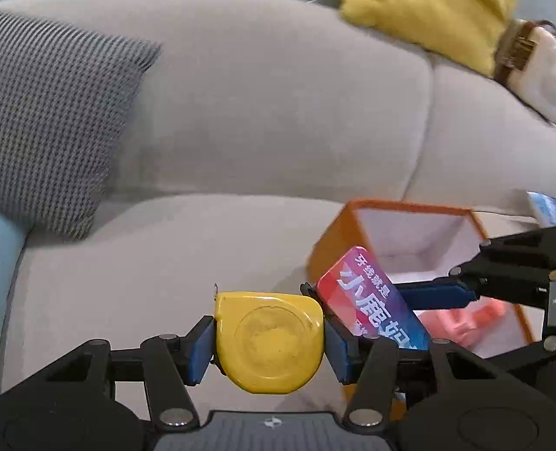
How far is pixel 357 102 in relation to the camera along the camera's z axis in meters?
0.435

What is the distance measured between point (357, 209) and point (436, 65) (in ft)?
1.232

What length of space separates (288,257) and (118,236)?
0.200 metres

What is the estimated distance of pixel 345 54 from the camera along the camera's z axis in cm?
40.3

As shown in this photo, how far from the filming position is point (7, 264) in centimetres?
24.5

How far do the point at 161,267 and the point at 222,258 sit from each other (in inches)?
2.71

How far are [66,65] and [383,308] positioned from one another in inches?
13.89

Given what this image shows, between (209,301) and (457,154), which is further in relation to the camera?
(457,154)

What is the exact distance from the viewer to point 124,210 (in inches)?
14.38

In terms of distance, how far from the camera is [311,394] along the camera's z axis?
10.74 inches

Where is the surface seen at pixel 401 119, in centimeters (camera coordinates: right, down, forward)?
(19.6, -17.1, 47.0)

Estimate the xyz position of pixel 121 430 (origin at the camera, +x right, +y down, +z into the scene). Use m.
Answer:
(-0.031, 0.041, 0.049)

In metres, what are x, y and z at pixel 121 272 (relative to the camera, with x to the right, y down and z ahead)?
(-0.163, 0.047, 0.308)

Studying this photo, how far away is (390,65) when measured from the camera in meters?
0.429

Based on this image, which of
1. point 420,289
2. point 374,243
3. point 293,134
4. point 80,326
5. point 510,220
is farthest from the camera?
point 510,220

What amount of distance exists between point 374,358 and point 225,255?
0.938ft

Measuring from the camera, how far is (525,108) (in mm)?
570

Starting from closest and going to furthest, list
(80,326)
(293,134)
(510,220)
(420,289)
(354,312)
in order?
(354,312)
(420,289)
(80,326)
(293,134)
(510,220)

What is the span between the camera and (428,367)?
8.0cm

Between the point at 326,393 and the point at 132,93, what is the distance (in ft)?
1.195

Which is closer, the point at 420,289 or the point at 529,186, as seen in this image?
the point at 420,289

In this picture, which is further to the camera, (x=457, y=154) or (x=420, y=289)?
(x=457, y=154)

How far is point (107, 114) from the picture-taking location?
0.947ft
